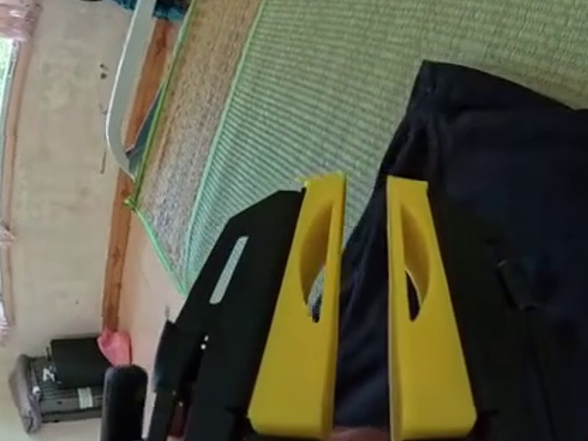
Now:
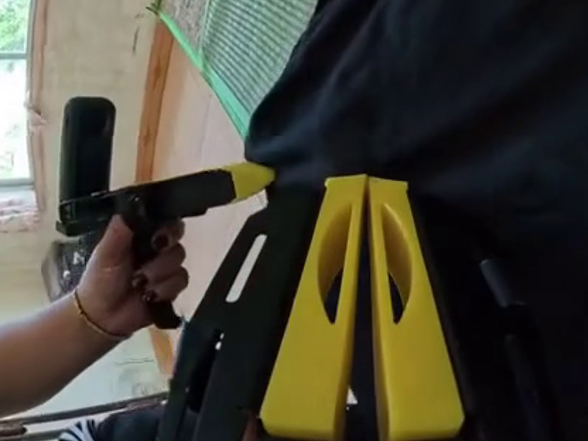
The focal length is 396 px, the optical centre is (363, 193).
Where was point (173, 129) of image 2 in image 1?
[142, 251]
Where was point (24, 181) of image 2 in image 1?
out of view
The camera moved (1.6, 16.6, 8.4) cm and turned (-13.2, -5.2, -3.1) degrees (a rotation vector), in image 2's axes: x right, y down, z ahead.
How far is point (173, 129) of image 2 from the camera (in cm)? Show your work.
Same point in image 1: (142, 251)
Lens distortion: too large to triangulate
Estimated depth ≈ 251.9 cm
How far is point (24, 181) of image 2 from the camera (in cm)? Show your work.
Same point in image 1: out of view, so can't triangulate
Estimated depth ≈ 250.9 cm
